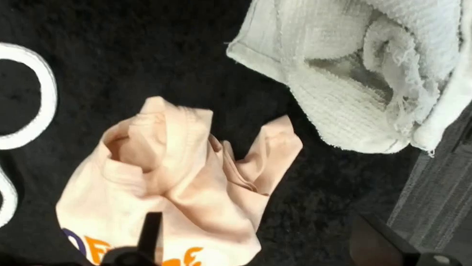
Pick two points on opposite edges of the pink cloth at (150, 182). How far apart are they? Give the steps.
Actual span ≈ 17.1 cm
Edges: (75, 169), (266, 203)
Span in pixels = √((266 − 75)² + (203 − 169)²) = 194 px
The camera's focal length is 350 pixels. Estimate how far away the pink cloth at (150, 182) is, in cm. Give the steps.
Distance = focal length × actual span / span in pixels = 350 × 17.1 / 194 = 30.9 cm
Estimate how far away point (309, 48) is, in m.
0.248
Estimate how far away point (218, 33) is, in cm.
29.8
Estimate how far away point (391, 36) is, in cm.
21.8
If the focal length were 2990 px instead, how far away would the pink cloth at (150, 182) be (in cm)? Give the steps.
Distance = focal length × actual span / span in pixels = 2990 × 17.1 / 194 = 263.6 cm
